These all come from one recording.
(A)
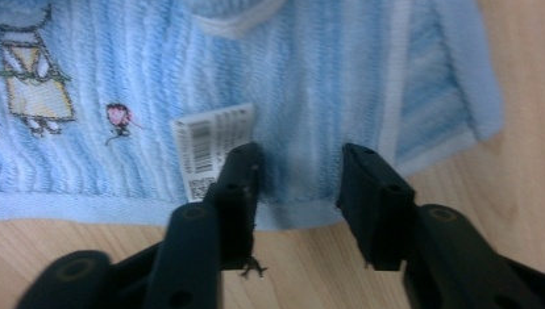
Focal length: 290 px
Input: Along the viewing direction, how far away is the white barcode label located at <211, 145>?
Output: 0.111 m
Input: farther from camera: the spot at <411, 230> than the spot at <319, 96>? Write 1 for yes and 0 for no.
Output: 0
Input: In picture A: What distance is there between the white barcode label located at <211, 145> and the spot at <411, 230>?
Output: 0.074 m
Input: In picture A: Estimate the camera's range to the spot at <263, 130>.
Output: 0.109 m
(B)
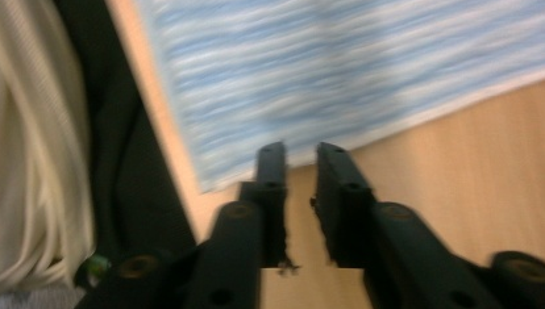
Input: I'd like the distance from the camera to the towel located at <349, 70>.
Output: 0.186 m
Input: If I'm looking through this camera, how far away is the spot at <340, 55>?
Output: 0.185 m
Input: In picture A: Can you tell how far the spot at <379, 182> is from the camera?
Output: 0.075 m
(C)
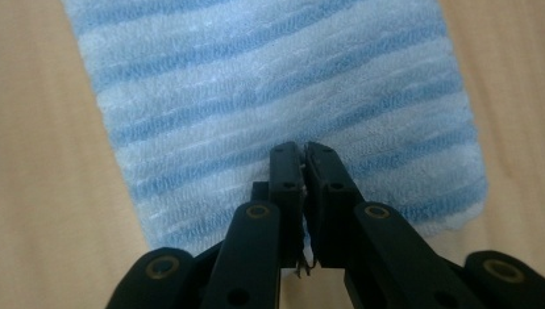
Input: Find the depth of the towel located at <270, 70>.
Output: 0.121 m
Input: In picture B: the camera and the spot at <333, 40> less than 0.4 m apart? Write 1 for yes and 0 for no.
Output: 1
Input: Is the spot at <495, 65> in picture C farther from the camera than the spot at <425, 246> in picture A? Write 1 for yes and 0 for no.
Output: 1
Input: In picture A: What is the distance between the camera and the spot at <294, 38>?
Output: 0.104 m
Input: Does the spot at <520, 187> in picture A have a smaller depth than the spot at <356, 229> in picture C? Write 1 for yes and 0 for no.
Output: 0
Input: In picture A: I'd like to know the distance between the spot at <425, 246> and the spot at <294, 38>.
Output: 0.079 m
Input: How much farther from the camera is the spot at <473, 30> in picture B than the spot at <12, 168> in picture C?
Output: 0.075 m
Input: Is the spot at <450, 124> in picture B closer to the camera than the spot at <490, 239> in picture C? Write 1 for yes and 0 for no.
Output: 0
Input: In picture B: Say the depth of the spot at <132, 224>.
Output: 0.221 m
